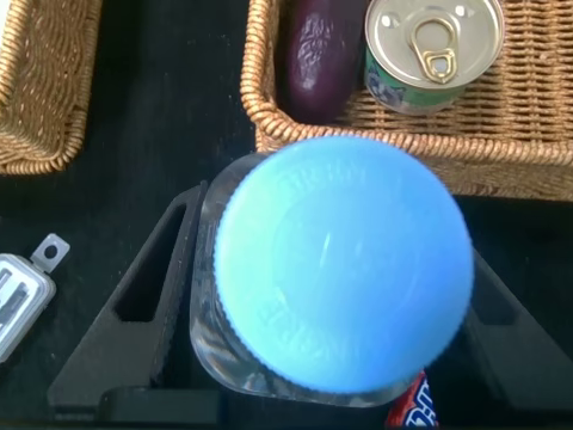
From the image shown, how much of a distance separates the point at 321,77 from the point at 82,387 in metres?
0.170

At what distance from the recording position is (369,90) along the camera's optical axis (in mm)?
222

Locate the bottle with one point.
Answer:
(339, 269)

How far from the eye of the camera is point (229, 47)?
0.789 ft

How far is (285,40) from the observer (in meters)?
0.203

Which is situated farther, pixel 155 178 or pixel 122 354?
pixel 155 178

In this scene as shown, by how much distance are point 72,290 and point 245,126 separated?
0.137 m

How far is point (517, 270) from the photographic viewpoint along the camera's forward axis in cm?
21.3

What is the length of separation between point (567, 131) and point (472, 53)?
0.270 ft

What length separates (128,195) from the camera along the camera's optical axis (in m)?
0.223

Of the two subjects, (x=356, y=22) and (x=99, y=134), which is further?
(x=99, y=134)

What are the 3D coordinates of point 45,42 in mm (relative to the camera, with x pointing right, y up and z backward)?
(-123, 88, -192)

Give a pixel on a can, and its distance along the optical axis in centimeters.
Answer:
[431, 50], 19.4 centimeters

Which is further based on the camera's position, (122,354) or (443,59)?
(443,59)

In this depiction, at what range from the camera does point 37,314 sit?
0.206 meters

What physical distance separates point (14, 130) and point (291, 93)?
136 mm

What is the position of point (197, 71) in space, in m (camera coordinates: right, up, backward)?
(-0.055, 0.089, -0.238)

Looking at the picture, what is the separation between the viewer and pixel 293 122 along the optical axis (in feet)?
0.526

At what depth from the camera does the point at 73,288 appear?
212 mm
